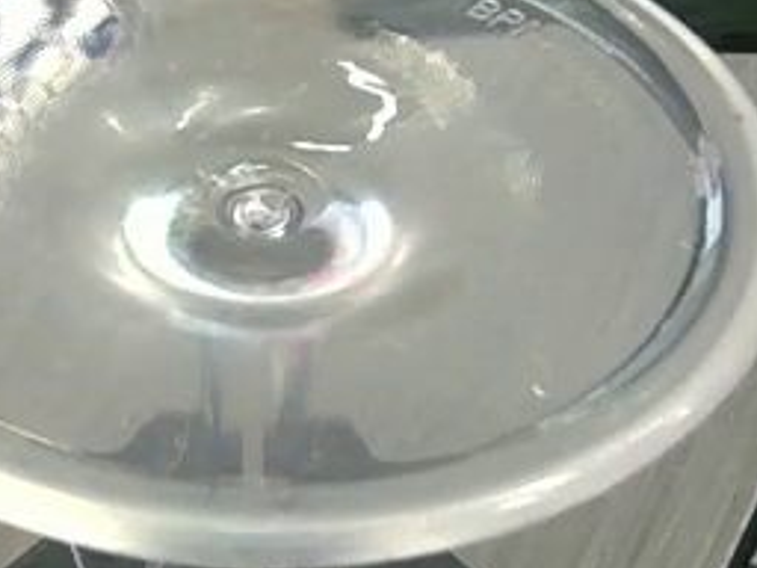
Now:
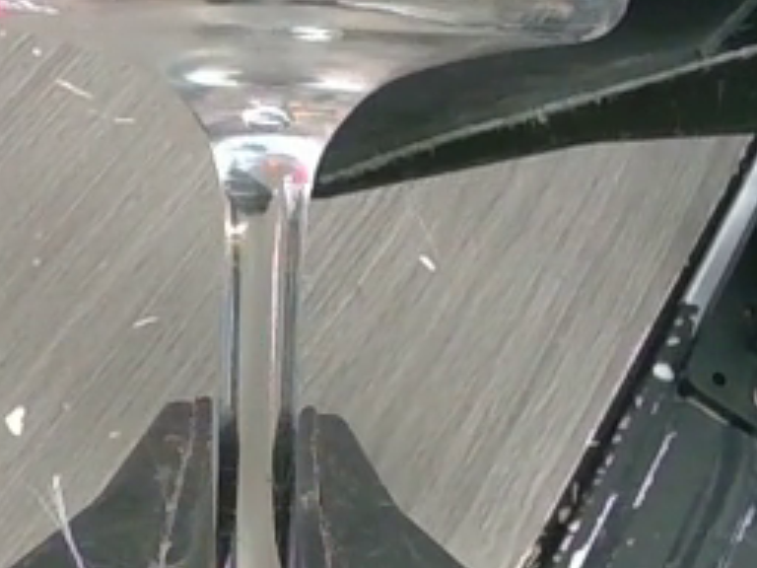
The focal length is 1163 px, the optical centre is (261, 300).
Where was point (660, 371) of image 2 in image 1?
out of view
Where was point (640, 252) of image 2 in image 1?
out of view
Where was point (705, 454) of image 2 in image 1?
out of view
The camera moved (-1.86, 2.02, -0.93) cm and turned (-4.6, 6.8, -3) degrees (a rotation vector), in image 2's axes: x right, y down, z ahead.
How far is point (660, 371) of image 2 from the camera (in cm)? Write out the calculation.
Match in image 1: out of view, so can't triangulate
Depth by eye ~ 49.1 cm
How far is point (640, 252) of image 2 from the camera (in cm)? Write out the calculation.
Match in image 1: out of view, so can't triangulate
Depth by eye ~ 51.6 cm
